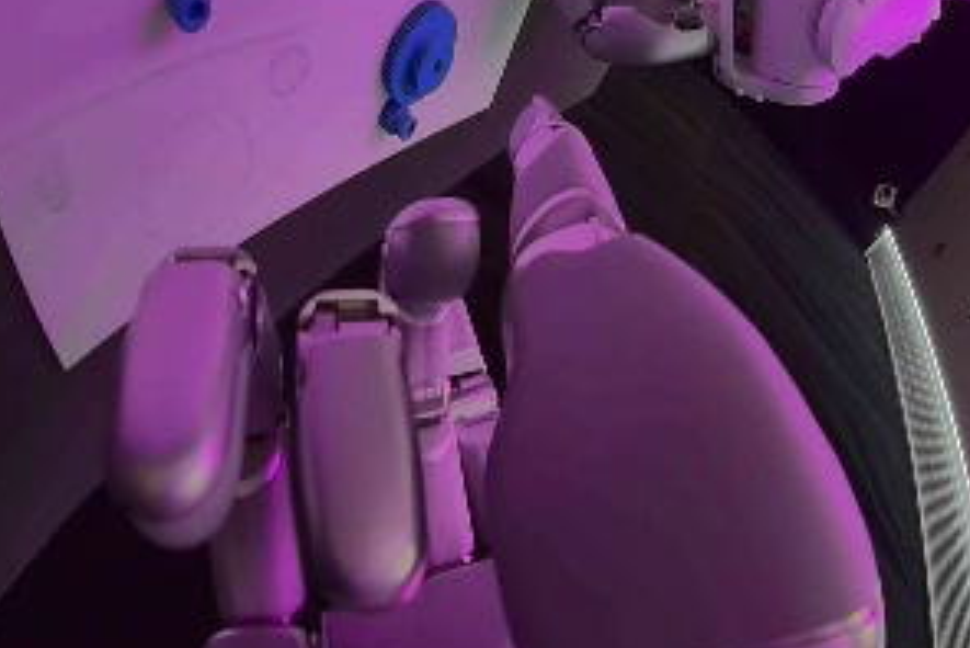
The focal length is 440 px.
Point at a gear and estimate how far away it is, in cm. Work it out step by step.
Position in the image: (425, 44)
Edges: (379, 123), (446, 10)
Size in pixels = sqrt((446 - 379)^2 + (123 - 10)^2) = 131 px
Actual size ≈ 7.6 cm
Depth = focal length * actual size / size in pixels = 440 * 7.6 / 131 = 25.5 cm
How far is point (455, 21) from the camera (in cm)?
27.4
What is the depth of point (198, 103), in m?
0.15
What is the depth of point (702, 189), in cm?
173.9
